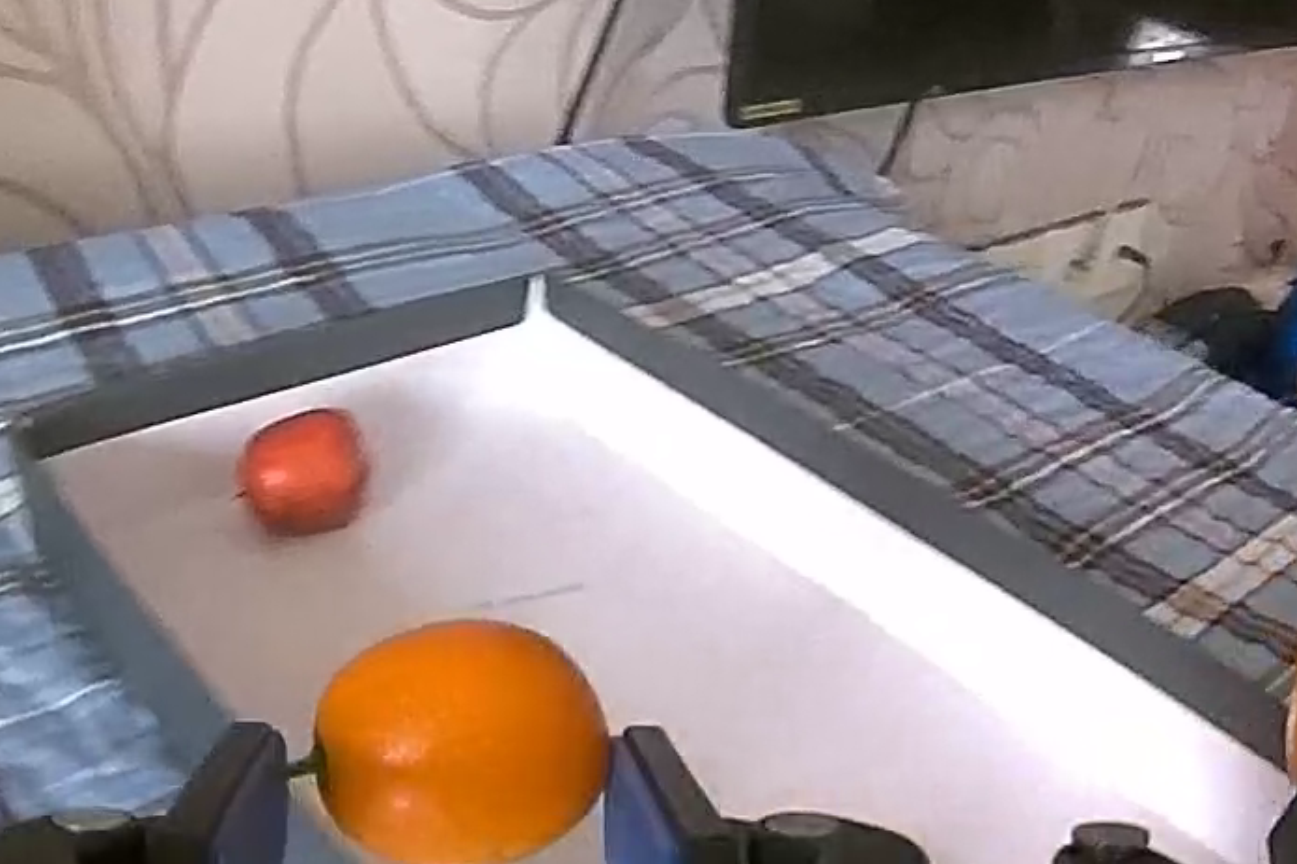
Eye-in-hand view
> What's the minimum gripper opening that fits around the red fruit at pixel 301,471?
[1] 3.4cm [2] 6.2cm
1
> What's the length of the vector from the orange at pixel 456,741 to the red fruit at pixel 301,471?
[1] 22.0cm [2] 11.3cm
1
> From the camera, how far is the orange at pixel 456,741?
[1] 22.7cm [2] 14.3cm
2
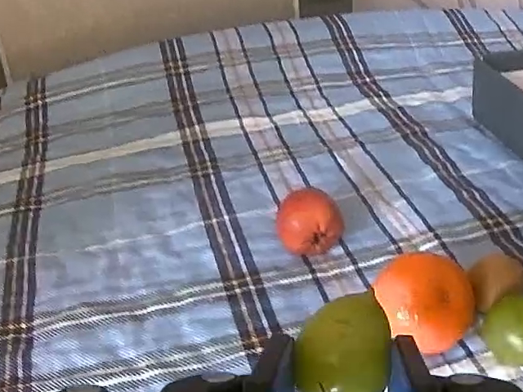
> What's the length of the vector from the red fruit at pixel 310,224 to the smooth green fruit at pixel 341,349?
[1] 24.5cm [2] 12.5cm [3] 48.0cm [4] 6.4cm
2
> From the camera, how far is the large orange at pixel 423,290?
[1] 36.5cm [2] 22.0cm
2
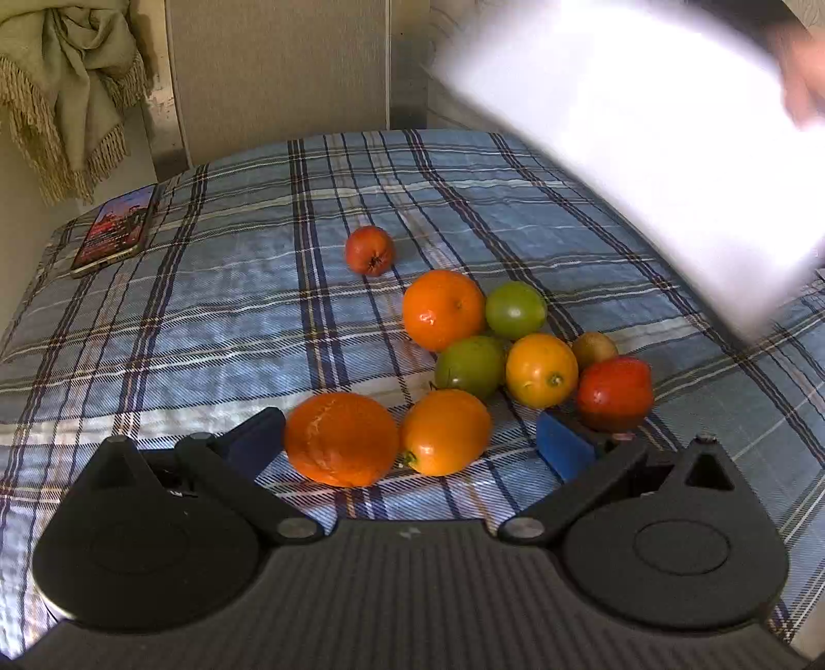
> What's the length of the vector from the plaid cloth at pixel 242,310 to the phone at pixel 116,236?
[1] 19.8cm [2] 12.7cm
1
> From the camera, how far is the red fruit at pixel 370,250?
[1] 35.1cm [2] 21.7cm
2
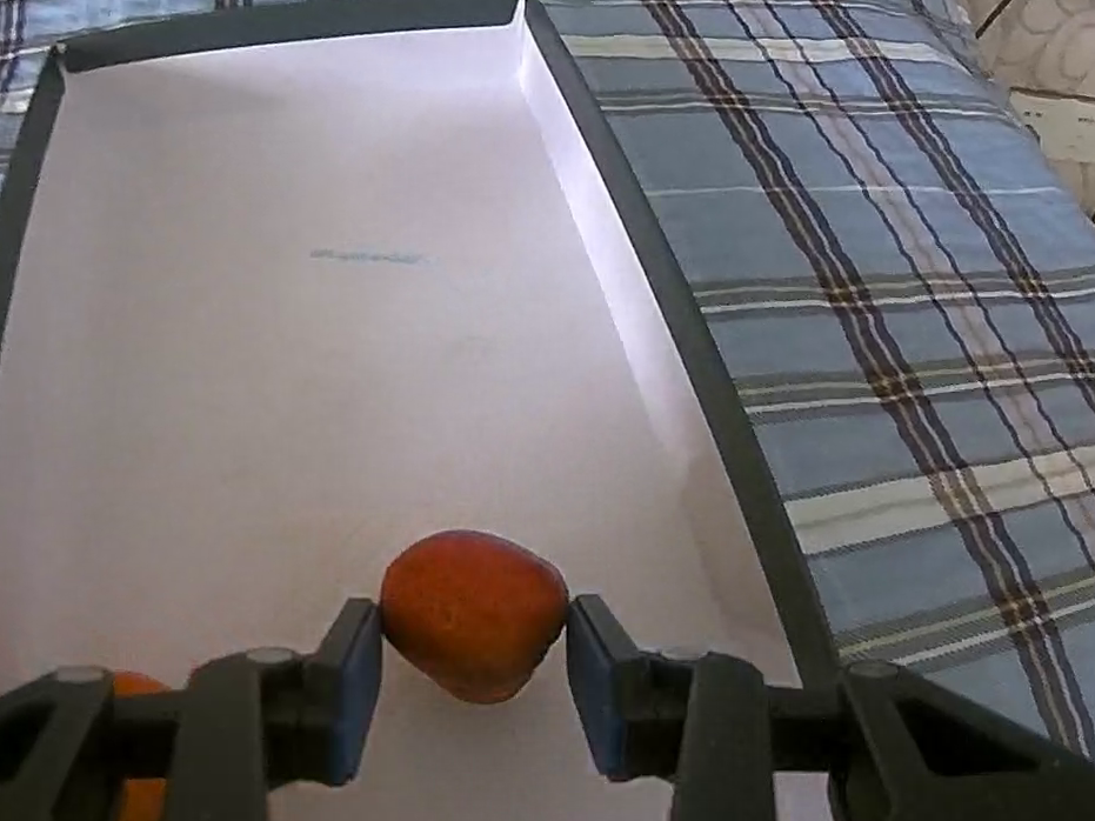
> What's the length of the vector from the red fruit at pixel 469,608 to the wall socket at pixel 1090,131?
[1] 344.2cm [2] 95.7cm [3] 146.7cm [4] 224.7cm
2
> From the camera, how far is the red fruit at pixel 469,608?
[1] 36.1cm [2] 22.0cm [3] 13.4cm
3
